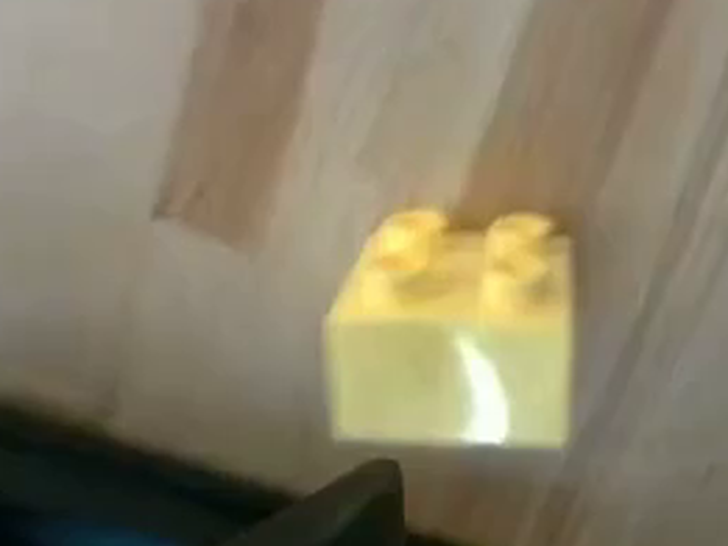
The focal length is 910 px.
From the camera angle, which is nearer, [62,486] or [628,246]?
[628,246]

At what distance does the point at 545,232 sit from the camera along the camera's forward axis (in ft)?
0.46

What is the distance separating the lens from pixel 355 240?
151mm

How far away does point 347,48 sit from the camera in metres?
0.14

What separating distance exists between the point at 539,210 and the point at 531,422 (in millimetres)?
37

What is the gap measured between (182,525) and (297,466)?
2.2 centimetres

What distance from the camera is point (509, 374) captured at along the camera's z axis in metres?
0.12

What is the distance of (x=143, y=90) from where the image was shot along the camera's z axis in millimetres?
148

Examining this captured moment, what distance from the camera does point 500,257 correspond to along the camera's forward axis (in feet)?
0.43

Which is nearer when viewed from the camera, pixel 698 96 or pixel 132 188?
pixel 698 96

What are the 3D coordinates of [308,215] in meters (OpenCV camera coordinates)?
(-0.008, -0.009, 0.151)

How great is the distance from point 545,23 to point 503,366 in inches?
2.00

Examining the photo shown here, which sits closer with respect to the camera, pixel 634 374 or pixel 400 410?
pixel 400 410

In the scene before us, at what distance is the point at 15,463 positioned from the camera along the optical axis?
6.46 inches

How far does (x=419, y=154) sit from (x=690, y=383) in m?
0.06

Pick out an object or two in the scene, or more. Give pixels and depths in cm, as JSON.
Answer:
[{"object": "small yellow brick", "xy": [453, 330], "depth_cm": 12.0}]

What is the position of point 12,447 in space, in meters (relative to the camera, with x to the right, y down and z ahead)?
(-0.058, 0.030, 0.167)

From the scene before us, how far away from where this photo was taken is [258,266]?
0.514ft
